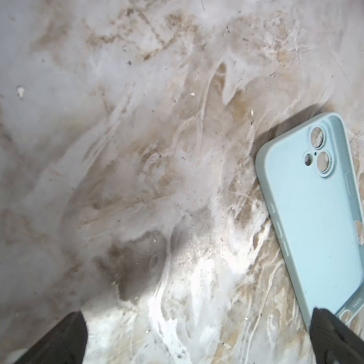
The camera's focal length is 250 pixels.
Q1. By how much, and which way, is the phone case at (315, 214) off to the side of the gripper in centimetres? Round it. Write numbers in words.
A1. right by nine centimetres

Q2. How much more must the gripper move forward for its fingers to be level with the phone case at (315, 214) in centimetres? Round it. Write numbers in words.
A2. nine centimetres

